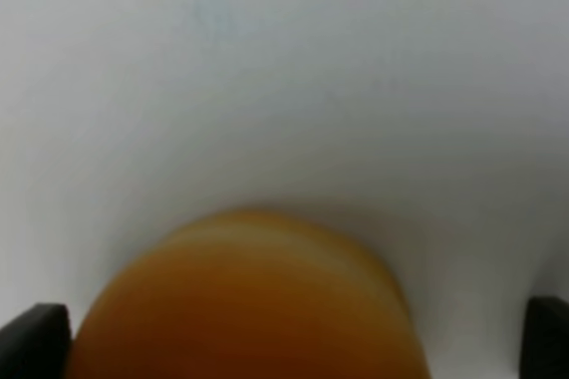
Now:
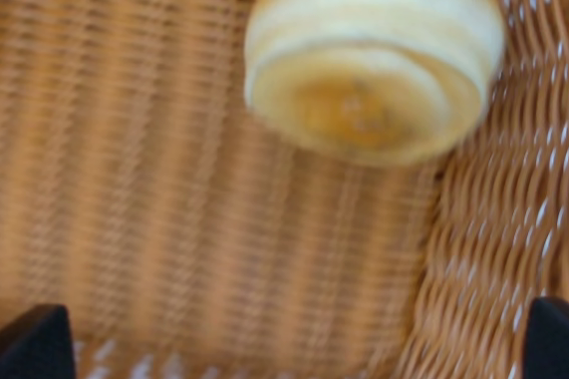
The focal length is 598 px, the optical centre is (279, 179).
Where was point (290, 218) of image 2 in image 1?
out of view
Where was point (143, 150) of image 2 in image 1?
out of view
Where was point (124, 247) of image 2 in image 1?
out of view
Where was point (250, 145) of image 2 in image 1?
out of view
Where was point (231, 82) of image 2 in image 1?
out of view
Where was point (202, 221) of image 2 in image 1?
out of view
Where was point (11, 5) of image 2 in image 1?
out of view
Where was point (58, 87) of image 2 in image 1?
out of view
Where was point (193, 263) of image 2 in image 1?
out of view
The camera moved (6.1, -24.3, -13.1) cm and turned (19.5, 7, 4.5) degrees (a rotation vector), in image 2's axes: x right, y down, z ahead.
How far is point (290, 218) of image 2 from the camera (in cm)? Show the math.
Same point in image 1: out of view, so can't triangulate
Depth by eye ≈ 22.3 cm
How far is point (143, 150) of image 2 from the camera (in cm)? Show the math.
Same point in image 1: out of view, so can't triangulate
Depth by eye ≈ 22.3 cm
